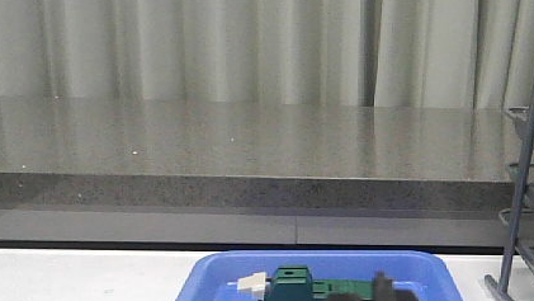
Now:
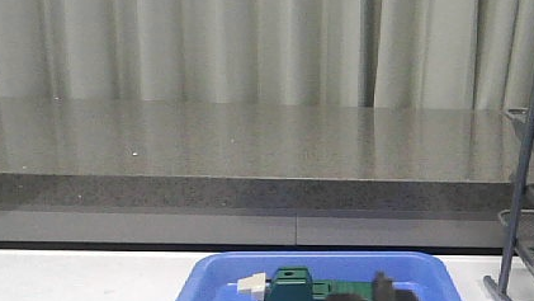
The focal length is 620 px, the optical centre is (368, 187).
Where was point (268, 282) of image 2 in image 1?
[268, 281]
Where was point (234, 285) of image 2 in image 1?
[234, 284]
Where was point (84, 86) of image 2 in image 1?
[84, 86]
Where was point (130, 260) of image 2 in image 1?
[129, 260]
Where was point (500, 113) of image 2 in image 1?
[500, 112]
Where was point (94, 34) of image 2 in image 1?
[94, 33]
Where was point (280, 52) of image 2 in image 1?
[281, 51]
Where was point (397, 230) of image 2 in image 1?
[398, 229]
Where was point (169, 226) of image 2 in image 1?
[169, 225]
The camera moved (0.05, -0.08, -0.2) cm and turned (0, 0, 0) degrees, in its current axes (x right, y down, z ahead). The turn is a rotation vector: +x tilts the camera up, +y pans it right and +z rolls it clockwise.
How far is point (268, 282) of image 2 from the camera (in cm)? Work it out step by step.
Match in image 1: (268, 281)
Lens distortion: small
Without the rotation = (268, 281) rotated by (0, 0, 0) degrees = (268, 281)
Shift in y = 281 - 282 = -1 px, too small to triangulate
Depth ~ 59.3 cm
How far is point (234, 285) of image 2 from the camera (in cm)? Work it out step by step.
Match in image 1: (234, 284)
Lens distortion: small
Without the rotation = (234, 284) rotated by (0, 0, 0) degrees = (234, 284)
Shift in y = 284 - 285 = -1 px, too small to triangulate
Depth ~ 65.8 cm
